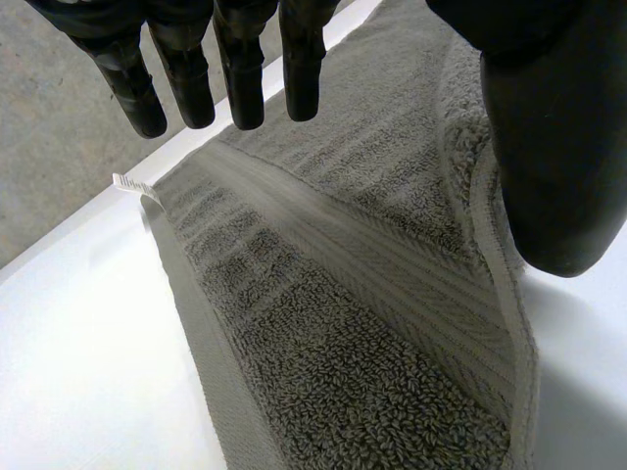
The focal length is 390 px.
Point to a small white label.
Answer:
(127, 183)

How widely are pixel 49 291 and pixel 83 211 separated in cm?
26.2

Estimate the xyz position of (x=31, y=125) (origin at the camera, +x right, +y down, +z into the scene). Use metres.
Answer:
(-0.411, -0.164, 0.554)

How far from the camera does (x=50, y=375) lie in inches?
9.81

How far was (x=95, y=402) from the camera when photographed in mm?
204

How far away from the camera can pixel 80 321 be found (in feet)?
0.930

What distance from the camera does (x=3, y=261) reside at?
0.595 m

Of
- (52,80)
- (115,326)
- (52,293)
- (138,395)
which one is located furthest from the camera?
(52,80)

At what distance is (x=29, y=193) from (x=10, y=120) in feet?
0.348

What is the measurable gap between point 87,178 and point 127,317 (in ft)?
1.496

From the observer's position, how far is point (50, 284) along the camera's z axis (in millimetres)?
374

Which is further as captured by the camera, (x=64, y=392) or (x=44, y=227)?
(x=44, y=227)

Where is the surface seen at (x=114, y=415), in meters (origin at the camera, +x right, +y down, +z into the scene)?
(-0.099, 0.088, 0.189)

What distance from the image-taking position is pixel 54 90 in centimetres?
55.1

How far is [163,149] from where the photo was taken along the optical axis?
0.617 metres

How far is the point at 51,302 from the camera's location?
34.1cm

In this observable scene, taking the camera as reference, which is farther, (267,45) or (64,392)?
(267,45)

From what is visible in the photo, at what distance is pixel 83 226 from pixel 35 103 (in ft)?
0.785
